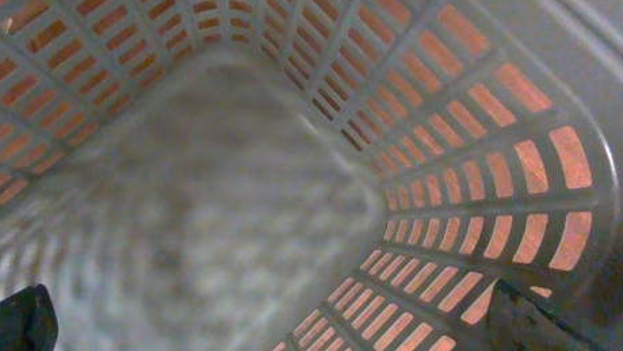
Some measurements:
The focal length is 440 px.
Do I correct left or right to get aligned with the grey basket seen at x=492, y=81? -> For the grey basket seen at x=492, y=81, it's right.
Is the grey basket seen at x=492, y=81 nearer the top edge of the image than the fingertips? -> Yes.
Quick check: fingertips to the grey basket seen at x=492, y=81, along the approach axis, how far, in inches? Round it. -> About 5 in.
